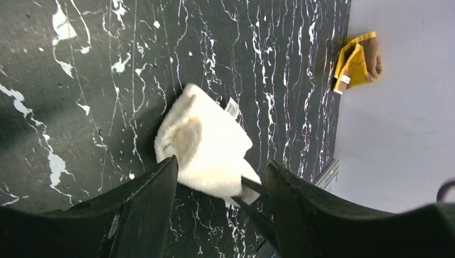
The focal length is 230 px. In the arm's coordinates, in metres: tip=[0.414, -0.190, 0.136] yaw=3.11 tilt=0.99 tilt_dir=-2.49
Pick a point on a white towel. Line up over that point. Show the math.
White towel: at (201, 135)
Where the gripper would land: (128, 125)
Gap right in the image ≈ 0.056 m
Gap up in the image ≈ -0.015 m
Image right, in the arm's axes = (cos(yaw), sin(yaw)) = (cos(3.11), sin(3.11)) = (-1.000, 0.032)
Image up, in the arm's axes = (-sin(yaw), cos(yaw)) = (-0.032, -1.000)
Move = gap right · image right + gap up · image up = 0.056 · (-1.000, 0.032) + (-0.015) · (-0.032, -1.000) = (-0.056, 0.017) m
Goal = tip + move = (0.414, -0.190) + (-0.056, 0.017) = (0.358, -0.173) m
Distance to move = √((-0.056)² + 0.017²) = 0.059 m
Already lined up (within 0.02 m)? 0.059 ≥ 0.02, so no
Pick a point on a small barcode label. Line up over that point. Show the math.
Small barcode label: at (234, 107)
Where the gripper would land: (128, 125)
Gap right in the image ≈ 0.158 m
Gap up in the image ≈ -0.009 m (measured in the arm's xy plane; from this camera angle, the point appears above the landing spot)
Image right, in the arm's axes = (cos(yaw), sin(yaw)) = (cos(3.11), sin(3.11)) = (-1.000, 0.032)
Image up, in the arm's axes = (-sin(yaw), cos(yaw)) = (-0.032, -1.000)
Move = gap right · image right + gap up · image up = 0.158 · (-1.000, 0.032) + (-0.009) · (-0.032, -1.000) = (-0.158, 0.014) m
Goal = tip + move = (0.414, -0.190) + (-0.158, 0.014) = (0.256, -0.176) m
Distance to move = √((-0.158)² + 0.014²) = 0.159 m
Already lined up (within 0.02 m)? 0.159 ≥ 0.02, so no
